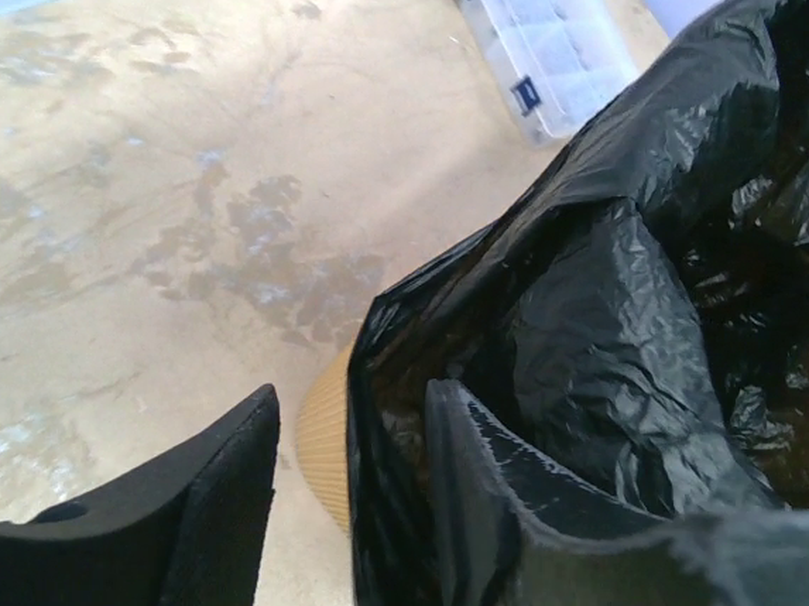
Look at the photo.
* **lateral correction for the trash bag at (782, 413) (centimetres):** 17 right
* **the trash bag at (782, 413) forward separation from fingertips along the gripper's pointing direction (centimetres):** 5
